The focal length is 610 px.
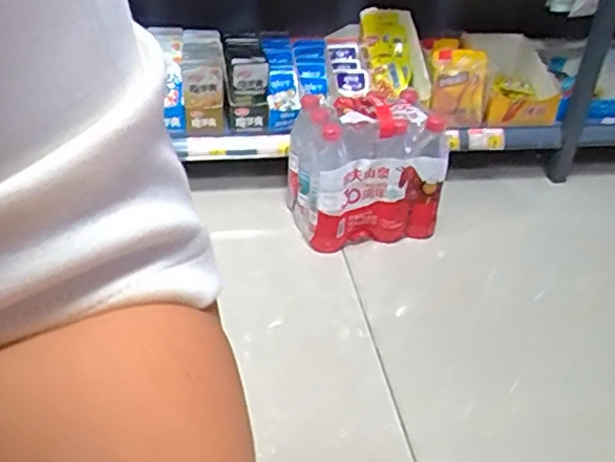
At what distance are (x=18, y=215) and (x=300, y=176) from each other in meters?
1.010

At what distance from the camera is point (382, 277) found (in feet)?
4.090

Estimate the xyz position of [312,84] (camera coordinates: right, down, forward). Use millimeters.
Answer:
(10, -320, 1334)

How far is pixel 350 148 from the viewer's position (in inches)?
41.23

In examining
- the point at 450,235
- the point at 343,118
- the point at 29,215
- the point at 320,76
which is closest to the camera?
the point at 29,215

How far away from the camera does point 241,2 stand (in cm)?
126.5

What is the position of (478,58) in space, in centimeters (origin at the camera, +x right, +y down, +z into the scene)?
(39.1, -39.6, 139.8)

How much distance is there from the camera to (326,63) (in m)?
1.359

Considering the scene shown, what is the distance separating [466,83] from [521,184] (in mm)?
327

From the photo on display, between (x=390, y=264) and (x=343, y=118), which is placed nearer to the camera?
(x=343, y=118)

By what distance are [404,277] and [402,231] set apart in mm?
145

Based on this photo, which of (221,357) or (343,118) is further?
(343,118)

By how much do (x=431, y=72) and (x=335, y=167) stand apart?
0.442 m

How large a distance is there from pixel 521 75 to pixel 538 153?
0.837ft

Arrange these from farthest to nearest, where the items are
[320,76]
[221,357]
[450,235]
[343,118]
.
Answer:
[450,235], [320,76], [343,118], [221,357]

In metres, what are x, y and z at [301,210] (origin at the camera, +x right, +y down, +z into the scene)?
(-0.011, -0.038, 1.125)

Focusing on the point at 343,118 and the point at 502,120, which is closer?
the point at 343,118

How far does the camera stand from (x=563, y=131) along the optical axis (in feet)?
4.918

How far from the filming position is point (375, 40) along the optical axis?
143.5 cm

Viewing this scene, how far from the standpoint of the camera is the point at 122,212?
0.155m

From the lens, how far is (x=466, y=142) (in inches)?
54.93

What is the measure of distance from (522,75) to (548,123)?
0.639 ft

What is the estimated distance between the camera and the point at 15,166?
135mm
